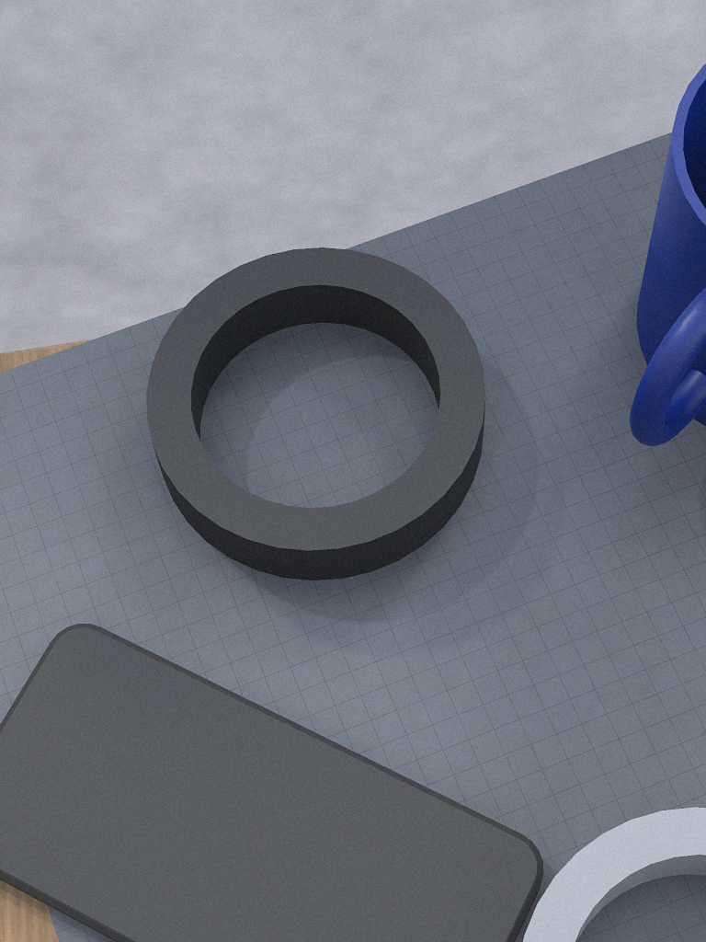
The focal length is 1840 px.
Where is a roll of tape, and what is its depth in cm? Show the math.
Pixel: (293, 303)
Endpoints: (147, 413), (483, 413)
Size in the image = 483 - 147 = 336 px
True size ≈ 10.2 cm
Depth = focal length × true size / size in the image = 1840 × 10.2 / 336 = 55.9 cm
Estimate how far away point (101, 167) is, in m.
1.037
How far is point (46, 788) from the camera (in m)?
0.526
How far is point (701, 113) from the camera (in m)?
0.530
